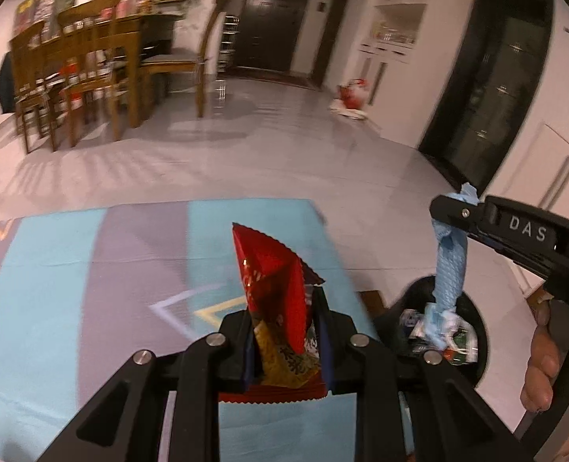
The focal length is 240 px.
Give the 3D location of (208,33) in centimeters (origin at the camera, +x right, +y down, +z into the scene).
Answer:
(-50.6, -130.5, 115.1)

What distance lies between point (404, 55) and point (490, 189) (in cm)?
135.9

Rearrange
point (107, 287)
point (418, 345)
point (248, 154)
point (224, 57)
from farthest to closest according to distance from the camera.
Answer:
point (224, 57) → point (248, 154) → point (418, 345) → point (107, 287)

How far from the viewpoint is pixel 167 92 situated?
1.791 metres

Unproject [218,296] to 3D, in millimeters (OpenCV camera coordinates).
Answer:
(-89, 88, 310)

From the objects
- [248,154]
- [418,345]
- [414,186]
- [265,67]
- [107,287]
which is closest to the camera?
[107,287]

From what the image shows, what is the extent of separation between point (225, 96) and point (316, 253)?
2188mm

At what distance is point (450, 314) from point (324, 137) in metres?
1.575

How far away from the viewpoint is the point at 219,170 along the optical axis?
3.584 ft

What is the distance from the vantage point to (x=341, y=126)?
1.988 meters

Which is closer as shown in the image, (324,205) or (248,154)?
(324,205)

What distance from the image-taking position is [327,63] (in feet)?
9.857

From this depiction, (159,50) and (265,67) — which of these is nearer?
(159,50)

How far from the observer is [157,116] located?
4.795 feet

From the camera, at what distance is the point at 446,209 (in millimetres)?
145

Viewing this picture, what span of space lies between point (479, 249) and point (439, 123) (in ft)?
4.584

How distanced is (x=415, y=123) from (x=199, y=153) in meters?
1.966

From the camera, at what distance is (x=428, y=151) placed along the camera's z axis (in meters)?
2.069

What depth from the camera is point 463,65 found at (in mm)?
1377

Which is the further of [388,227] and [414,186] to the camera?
[414,186]

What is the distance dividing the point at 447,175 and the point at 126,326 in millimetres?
2405

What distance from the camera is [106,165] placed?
963 millimetres

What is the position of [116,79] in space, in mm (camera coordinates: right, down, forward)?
(-956, -863, 925)
